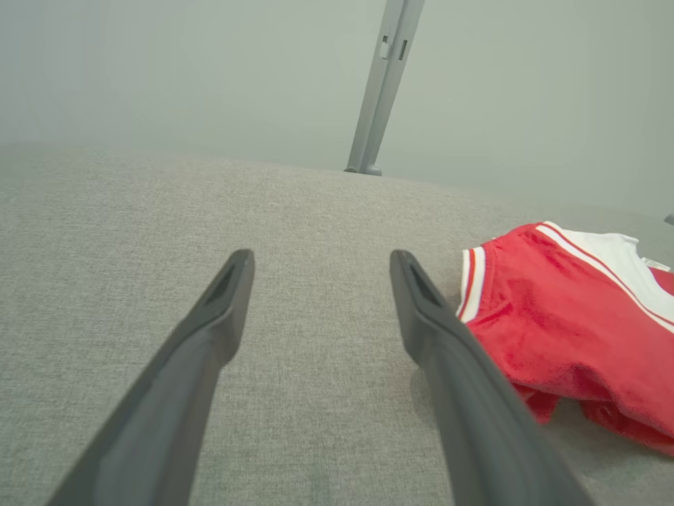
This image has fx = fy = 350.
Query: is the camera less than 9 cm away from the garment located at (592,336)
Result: no
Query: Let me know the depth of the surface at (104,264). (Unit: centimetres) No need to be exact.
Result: 23
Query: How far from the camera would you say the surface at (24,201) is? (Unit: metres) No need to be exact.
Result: 0.26
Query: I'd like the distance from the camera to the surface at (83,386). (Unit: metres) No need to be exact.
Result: 0.17
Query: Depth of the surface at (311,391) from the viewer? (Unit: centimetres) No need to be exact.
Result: 20
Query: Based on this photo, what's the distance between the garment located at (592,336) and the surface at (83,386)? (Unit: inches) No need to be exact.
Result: 10
